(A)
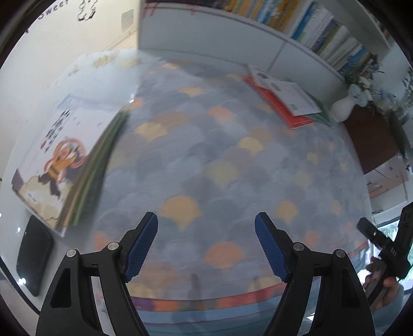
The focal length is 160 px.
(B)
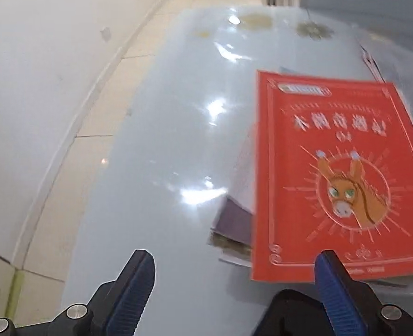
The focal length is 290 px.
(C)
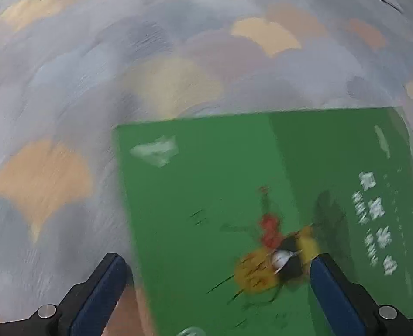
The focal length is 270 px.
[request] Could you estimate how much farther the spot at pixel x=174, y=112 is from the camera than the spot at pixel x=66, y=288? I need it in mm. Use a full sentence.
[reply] The spot at pixel x=174, y=112 is farther from the camera than the spot at pixel x=66, y=288 by 44 millimeters.
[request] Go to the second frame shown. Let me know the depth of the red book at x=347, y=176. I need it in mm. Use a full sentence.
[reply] Looking through the camera, the red book at x=347, y=176 is about 222 millimeters away.
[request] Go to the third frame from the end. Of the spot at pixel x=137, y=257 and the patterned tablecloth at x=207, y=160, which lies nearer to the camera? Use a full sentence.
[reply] Of the spot at pixel x=137, y=257 and the patterned tablecloth at x=207, y=160, the lower depth value goes to the spot at pixel x=137, y=257.
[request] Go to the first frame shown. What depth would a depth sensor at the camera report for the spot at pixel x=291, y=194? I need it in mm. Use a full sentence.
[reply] The estimated depth of the spot at pixel x=291, y=194 from the camera is 272 millimeters.
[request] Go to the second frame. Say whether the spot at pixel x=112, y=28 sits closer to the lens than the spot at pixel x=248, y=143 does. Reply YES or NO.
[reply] NO
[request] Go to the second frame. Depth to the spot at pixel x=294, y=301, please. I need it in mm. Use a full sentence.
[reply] From where the picture was taken, the spot at pixel x=294, y=301 is about 198 millimeters away.
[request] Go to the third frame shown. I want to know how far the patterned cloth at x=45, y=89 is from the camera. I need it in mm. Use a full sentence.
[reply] The camera sees the patterned cloth at x=45, y=89 at a depth of 139 millimeters.
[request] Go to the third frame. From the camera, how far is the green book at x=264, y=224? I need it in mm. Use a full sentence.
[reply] The depth of the green book at x=264, y=224 is 136 millimeters.
